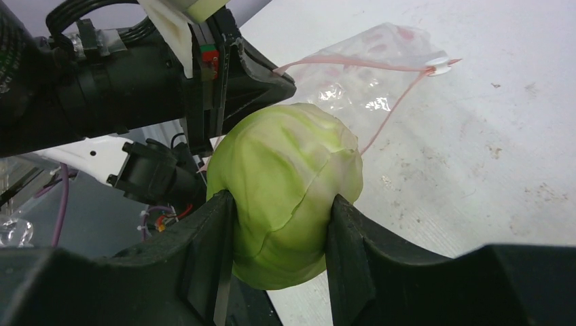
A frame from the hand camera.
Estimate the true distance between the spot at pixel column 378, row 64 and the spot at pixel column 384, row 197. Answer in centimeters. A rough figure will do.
~21 cm
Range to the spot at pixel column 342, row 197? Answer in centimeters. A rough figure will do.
~13 cm
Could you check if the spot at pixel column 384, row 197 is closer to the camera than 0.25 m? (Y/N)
N
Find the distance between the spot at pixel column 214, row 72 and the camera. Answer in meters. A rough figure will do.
~0.15 m
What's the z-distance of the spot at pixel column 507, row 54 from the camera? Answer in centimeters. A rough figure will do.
~40 cm
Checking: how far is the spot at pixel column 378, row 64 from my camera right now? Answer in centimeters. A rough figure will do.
~46 cm
